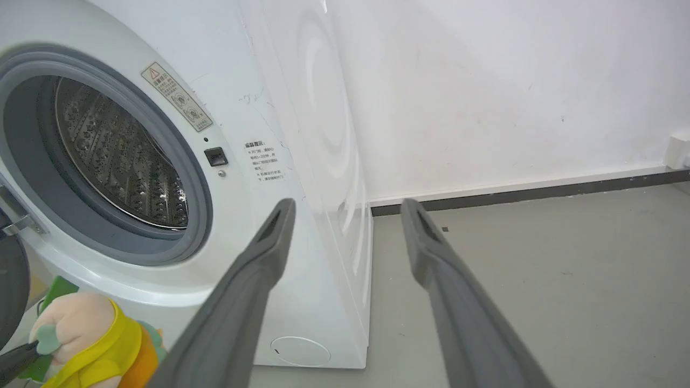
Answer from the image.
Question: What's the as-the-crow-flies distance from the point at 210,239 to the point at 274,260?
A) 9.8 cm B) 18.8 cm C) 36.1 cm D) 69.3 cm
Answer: C

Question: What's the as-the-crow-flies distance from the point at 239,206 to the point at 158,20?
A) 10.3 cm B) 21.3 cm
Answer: B

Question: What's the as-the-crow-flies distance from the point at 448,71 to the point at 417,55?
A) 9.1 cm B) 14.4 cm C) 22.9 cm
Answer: A

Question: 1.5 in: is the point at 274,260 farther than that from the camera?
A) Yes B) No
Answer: A

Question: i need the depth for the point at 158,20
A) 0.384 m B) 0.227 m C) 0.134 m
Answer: B

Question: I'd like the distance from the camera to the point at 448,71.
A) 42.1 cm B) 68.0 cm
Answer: B

